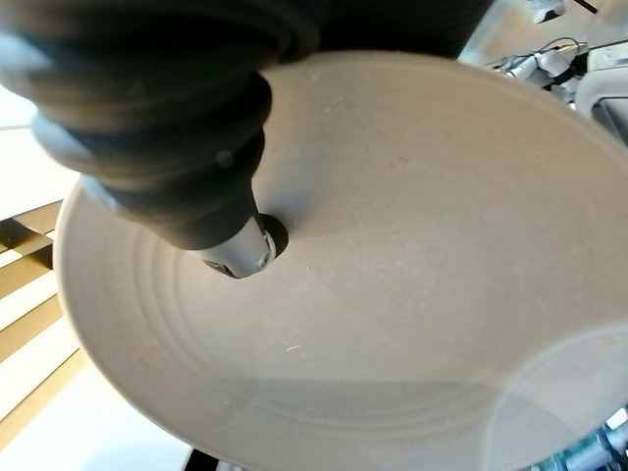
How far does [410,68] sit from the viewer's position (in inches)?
2.89

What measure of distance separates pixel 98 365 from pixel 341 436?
11.9cm

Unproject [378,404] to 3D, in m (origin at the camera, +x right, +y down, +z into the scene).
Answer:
(0.040, 0.078, 0.157)

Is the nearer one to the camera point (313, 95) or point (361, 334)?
point (313, 95)

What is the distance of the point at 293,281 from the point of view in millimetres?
138

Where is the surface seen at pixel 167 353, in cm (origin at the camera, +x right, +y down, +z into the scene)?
(-6.0, 4.7, 14.2)

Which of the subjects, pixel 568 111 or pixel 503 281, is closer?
pixel 568 111

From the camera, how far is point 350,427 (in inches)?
6.28

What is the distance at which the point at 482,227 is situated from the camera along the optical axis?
11.2 cm

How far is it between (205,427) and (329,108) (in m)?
0.150

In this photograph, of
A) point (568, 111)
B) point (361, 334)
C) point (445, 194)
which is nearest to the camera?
point (568, 111)

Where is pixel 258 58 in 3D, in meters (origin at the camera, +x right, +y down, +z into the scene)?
(-0.007, -0.032, 0.052)

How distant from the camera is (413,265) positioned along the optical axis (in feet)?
0.420

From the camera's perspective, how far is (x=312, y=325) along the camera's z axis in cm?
14.6

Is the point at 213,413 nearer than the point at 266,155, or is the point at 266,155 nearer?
the point at 266,155

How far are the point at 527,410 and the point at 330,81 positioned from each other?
154 mm

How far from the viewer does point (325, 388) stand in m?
0.158

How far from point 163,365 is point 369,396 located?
10.1cm

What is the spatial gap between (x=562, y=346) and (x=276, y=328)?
11.7 cm

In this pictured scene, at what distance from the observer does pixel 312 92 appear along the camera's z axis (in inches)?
3.26

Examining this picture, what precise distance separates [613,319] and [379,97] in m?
0.112

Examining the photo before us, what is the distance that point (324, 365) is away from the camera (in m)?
0.153

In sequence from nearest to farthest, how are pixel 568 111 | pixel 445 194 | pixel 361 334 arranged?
pixel 568 111, pixel 445 194, pixel 361 334
